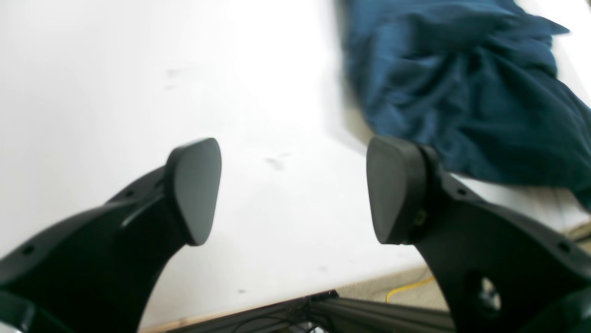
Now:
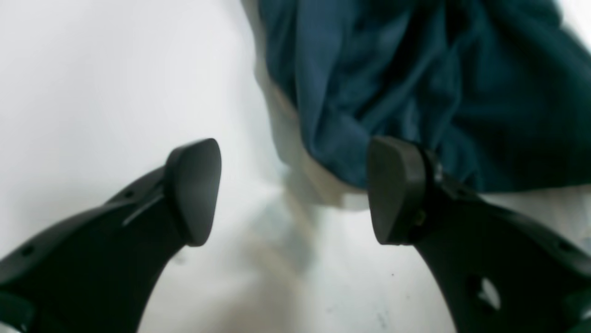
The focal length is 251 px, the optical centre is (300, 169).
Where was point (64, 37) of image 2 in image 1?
[241, 40]
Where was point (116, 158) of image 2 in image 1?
[259, 105]
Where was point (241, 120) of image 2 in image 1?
[331, 100]
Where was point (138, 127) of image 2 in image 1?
[274, 92]
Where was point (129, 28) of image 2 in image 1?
[275, 42]
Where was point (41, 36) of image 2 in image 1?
[229, 37]
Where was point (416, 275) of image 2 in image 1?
hidden
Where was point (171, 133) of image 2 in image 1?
[291, 99]
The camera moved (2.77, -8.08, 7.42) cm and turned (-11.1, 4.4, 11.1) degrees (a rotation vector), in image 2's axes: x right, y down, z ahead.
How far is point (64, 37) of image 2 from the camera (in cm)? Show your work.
In image 1: (241, 40)
Lens distortion: small
Corrected for the turn = (241, 40) rotated by (11.1, -4.4, -11.1) degrees = (178, -15)
Parallax in x = 178 - 64 = 114 px
Pixels from centre = 178 - 300 = -122 px
Depth = (focal length × move right - pixels from centre × move ahead) / parallax = (251 × 2.77 - (-122) × 7.42) / 114 = (695.27 - (-905.24)) / 114 = 1600.51 / 114 = 14.0 cm
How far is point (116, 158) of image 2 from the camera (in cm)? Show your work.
In image 1: (259, 105)
Lens distortion: small
Corrected for the turn = (259, 105) rotated by (11.1, -4.4, -11.1) degrees = (218, 61)
Parallax in x = 218 - 116 = 102 px
Pixels from centre = 218 - 300 = -82 px
Depth = (focal length × move right - pixels from centre × move ahead) / parallax = (251 × 2.77 - (-82) × 7.42) / 102 = (695.27 - (-608.44)) / 102 = 1303.71 / 102 = 12.8 cm
